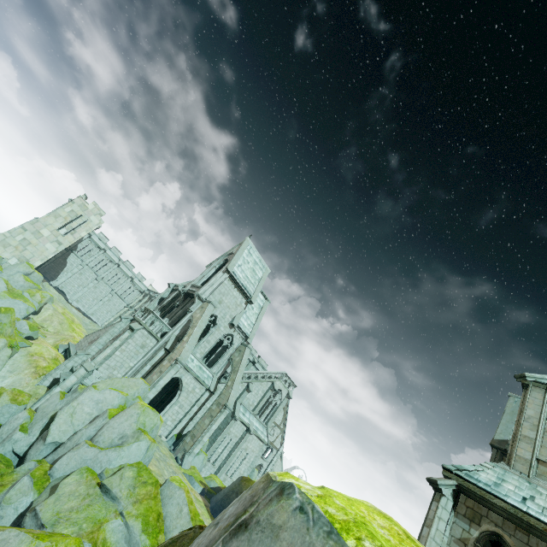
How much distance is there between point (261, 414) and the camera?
38.2m

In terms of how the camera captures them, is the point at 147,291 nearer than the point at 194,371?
No

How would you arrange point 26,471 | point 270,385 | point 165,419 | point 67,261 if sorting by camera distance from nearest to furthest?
1. point 26,471
2. point 165,419
3. point 270,385
4. point 67,261

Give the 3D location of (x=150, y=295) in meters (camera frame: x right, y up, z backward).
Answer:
(-24.58, -4.37, -54.81)

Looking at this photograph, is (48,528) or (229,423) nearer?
(48,528)

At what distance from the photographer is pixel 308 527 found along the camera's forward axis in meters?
1.13

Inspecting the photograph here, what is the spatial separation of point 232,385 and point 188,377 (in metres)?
4.40

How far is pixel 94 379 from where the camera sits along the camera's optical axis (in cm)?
2305

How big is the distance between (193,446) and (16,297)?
93.8 ft

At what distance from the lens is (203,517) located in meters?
17.3

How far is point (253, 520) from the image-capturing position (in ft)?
4.13

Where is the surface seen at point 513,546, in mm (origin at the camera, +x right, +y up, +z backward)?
(7362, -8385, -8398)

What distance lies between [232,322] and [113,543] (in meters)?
19.9

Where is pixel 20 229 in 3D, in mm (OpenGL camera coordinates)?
(-33590, 5854, -36375)

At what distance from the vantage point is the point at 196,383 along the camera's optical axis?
27672 mm

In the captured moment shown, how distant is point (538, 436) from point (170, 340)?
25.1m

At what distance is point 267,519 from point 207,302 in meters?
27.5

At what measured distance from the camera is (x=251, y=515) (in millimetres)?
1288

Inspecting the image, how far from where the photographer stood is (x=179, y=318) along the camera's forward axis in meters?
29.8

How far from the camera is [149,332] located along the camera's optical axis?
25.5 meters

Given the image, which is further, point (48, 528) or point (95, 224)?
point (95, 224)

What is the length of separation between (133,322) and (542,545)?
2836 centimetres

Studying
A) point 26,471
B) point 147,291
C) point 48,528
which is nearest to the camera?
point 48,528
